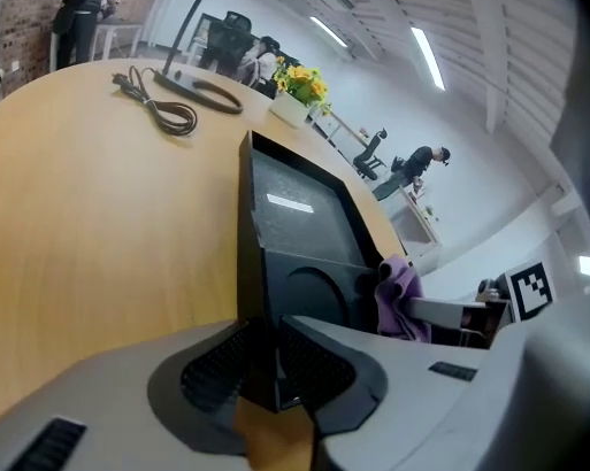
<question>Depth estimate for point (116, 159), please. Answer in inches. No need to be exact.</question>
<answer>4 in</answer>
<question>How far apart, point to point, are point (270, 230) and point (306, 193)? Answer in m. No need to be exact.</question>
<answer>0.11 m</answer>
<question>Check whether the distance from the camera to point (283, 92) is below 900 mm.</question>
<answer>Yes</answer>
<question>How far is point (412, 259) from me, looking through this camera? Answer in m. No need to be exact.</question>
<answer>2.65 m</answer>
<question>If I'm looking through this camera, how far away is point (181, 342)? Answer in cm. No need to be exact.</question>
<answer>6 cm</answer>
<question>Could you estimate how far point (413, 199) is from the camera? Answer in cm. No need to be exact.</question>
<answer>256 cm</answer>
